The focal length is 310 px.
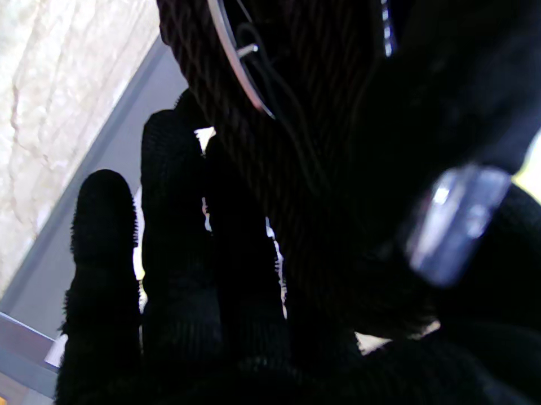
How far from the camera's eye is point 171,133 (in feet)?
0.29

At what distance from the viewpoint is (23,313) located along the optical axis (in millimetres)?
332

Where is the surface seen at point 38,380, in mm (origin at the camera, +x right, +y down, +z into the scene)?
(-262, 201, 318)

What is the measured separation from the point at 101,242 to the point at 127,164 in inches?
13.27

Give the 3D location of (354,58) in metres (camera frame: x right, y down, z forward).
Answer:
(0.020, -0.035, 0.076)

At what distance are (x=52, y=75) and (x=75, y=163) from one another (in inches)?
5.53

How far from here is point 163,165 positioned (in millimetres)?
87

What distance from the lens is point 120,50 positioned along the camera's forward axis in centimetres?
35.3

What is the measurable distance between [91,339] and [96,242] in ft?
0.09

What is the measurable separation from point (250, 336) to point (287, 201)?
40 mm

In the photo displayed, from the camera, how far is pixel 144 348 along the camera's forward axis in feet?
0.25

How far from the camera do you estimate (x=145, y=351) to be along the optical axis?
0.07 meters

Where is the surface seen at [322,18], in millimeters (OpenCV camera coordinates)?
(12, -44, 74)

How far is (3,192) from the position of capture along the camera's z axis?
256 mm

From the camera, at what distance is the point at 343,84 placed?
0.257ft

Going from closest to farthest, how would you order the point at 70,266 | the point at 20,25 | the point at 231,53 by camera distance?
the point at 231,53
the point at 20,25
the point at 70,266

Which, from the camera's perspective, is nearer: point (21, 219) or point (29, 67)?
point (29, 67)

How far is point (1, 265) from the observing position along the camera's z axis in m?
0.30

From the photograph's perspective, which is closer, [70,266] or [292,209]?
[292,209]

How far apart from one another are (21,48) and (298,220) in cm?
25.4

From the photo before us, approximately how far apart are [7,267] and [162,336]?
363 millimetres

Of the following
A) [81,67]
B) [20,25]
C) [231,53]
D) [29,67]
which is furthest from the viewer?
[81,67]
